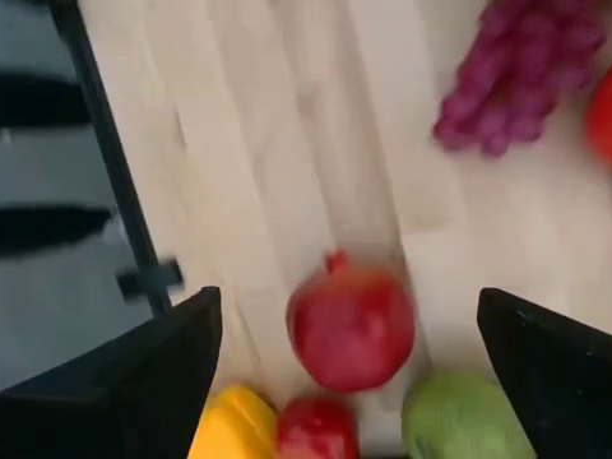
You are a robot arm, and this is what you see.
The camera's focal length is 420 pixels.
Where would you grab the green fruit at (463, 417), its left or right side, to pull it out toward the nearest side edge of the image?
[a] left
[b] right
b

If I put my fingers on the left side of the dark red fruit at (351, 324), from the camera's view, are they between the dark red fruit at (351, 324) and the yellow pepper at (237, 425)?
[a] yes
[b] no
a

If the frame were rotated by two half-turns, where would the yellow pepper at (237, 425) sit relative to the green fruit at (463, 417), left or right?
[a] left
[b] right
a

